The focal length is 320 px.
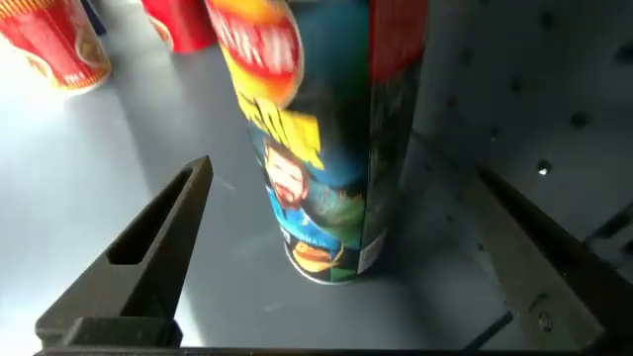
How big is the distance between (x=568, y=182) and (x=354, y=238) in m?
0.092

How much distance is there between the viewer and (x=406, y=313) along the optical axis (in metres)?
0.208

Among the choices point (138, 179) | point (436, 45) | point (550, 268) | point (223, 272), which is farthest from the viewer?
point (138, 179)

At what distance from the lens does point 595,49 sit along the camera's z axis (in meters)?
0.100

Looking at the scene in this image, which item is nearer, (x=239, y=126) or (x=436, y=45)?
(x=436, y=45)

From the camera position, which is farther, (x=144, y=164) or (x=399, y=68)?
(x=144, y=164)

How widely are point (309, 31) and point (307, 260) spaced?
140mm

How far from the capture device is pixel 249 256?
0.772ft

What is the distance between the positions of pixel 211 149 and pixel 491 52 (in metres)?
0.245

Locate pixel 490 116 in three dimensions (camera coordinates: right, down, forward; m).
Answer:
(0.078, -0.027, 0.145)

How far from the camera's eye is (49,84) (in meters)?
0.344

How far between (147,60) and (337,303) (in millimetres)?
381

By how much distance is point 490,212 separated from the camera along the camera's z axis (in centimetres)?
10.1

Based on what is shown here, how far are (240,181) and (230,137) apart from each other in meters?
0.057

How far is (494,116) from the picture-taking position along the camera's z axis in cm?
14.3

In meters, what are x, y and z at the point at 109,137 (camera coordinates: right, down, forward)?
(-0.211, -0.039, 0.328)

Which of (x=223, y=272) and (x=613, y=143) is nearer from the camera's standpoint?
(x=613, y=143)

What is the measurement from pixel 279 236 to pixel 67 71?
0.290 metres

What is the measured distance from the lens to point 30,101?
14.95 inches

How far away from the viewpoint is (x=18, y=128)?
0.350 metres

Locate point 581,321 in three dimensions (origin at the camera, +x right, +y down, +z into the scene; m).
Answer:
(0.055, 0.030, 0.066)

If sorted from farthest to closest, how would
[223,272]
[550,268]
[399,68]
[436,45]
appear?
[223,272]
[436,45]
[399,68]
[550,268]

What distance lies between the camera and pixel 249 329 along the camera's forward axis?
8.12 inches
